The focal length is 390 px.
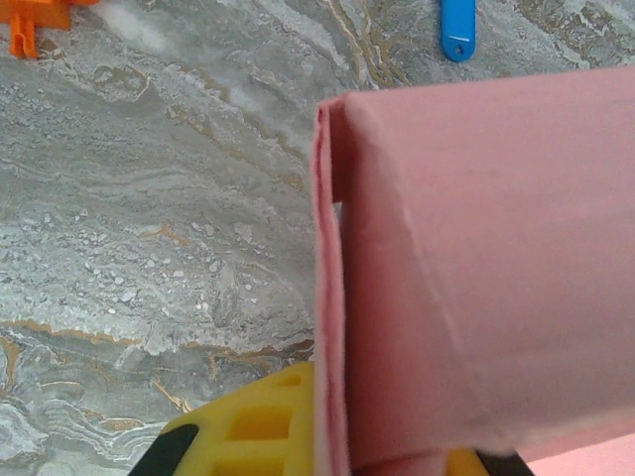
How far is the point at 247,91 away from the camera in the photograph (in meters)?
0.18

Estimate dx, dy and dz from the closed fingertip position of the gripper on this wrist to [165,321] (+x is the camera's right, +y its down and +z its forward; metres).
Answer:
(-0.071, 0.002, 0.080)

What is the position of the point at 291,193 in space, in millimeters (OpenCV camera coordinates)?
(-15, -22, 189)

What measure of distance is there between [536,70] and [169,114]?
20.9 cm

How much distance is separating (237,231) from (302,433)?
13.2 centimetres

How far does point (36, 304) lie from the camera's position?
0.16 m

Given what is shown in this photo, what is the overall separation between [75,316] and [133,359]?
30mm

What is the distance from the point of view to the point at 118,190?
169mm

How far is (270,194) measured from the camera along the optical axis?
0.613 ft

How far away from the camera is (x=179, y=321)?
6.88 inches

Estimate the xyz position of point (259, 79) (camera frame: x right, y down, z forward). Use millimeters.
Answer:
(-30, -76, 186)

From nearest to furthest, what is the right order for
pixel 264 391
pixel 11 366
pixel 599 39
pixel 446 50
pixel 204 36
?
1. pixel 264 391
2. pixel 11 366
3. pixel 204 36
4. pixel 446 50
5. pixel 599 39

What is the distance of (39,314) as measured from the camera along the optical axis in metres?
0.16

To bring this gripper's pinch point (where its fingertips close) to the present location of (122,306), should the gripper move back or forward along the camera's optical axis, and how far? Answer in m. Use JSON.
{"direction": "forward", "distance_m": 0.076}

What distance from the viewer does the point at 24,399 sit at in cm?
15.8

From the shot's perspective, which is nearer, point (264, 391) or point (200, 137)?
point (264, 391)

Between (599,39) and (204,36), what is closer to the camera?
(204,36)

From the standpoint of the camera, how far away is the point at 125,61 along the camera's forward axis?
0.17 meters

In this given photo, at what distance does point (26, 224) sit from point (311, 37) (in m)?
0.15

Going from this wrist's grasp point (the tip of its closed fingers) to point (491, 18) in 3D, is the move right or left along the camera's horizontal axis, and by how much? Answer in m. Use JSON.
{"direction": "right", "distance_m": 0.096}

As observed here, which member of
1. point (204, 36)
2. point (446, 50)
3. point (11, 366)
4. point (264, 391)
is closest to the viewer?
point (264, 391)

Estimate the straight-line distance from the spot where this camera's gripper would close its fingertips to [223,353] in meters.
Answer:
0.10

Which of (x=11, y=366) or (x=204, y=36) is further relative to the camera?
(x=204, y=36)

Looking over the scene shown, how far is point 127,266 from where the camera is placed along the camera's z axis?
0.555ft

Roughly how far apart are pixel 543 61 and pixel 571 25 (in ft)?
0.11

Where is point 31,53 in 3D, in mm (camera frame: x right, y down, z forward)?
(-118, -76, 157)

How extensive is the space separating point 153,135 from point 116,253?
55 mm
